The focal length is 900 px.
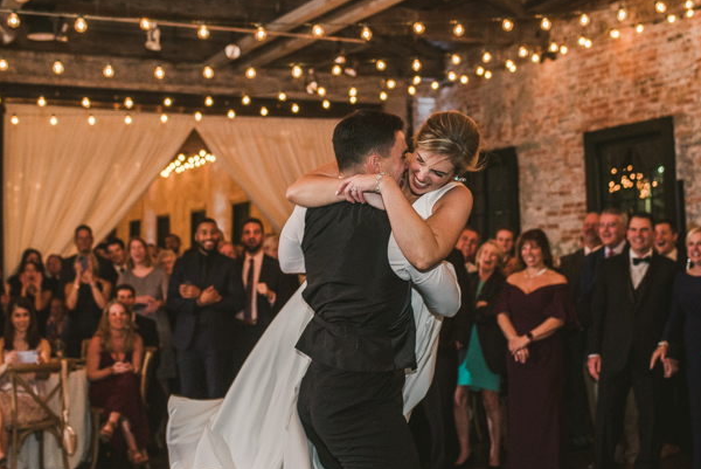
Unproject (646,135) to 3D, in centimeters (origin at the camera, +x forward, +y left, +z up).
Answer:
(806, -265, 89)

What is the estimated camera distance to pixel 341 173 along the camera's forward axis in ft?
7.90

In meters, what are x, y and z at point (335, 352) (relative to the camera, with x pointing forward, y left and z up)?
(2.30, 0.04, -0.30)

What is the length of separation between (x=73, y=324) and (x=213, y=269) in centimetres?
154

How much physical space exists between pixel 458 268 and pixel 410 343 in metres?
2.79

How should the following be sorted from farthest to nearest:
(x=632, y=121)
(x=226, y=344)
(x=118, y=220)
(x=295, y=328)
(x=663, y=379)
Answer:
1. (x=118, y=220)
2. (x=632, y=121)
3. (x=226, y=344)
4. (x=663, y=379)
5. (x=295, y=328)

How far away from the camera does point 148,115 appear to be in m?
10.2

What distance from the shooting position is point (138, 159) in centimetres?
1012

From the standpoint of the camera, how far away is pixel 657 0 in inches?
299

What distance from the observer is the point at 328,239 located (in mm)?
2370

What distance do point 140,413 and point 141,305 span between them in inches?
44.8

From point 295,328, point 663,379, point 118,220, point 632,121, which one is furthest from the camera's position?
point 118,220

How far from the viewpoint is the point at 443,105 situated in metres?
11.0

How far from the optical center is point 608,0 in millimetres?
8244

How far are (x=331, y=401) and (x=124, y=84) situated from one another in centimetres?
831

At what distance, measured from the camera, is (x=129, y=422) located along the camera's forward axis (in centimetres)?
634

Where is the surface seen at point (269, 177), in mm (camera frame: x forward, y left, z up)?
(10675, 961, 678)

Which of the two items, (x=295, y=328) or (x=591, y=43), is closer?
(x=295, y=328)

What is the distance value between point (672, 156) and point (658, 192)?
0.38m

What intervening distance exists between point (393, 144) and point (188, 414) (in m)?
1.40

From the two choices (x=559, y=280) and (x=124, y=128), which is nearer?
(x=559, y=280)

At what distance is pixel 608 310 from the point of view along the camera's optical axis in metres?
5.21

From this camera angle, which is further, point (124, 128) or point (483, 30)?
point (124, 128)
